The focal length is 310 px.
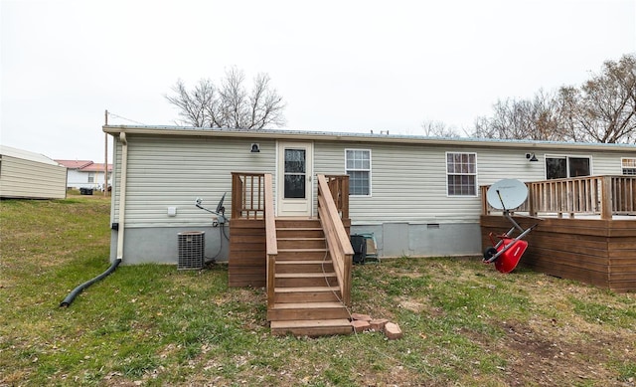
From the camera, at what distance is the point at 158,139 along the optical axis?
6.99m

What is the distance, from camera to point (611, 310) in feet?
14.7

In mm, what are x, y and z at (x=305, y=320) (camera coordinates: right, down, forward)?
(-152, 1552, 3842)

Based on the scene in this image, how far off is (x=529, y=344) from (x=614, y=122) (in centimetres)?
2103

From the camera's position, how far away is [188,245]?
21.4ft

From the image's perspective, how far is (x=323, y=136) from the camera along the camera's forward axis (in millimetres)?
7391

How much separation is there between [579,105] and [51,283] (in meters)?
24.8

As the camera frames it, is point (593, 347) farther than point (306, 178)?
No

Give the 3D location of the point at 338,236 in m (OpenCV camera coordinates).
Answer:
(0.27, 0.57, 4.22)

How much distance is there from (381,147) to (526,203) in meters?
3.56

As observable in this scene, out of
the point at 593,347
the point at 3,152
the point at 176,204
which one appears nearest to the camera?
the point at 593,347

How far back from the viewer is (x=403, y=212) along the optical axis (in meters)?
7.96

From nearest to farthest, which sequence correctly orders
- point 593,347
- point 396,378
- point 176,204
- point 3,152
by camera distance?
point 396,378 → point 593,347 → point 176,204 → point 3,152

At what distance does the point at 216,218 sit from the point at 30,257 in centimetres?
425

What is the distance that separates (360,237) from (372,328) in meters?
3.64

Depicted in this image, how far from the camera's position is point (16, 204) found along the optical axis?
12.6 m

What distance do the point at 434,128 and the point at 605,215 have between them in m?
22.5

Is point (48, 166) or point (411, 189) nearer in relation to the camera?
point (411, 189)

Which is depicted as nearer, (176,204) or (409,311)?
(409,311)

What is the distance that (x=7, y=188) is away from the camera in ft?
42.5

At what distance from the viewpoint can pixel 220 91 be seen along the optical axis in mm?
21984

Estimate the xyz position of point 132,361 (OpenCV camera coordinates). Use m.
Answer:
(-1.74, 1.58, 2.96)

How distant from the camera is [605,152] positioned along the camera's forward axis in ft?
28.7
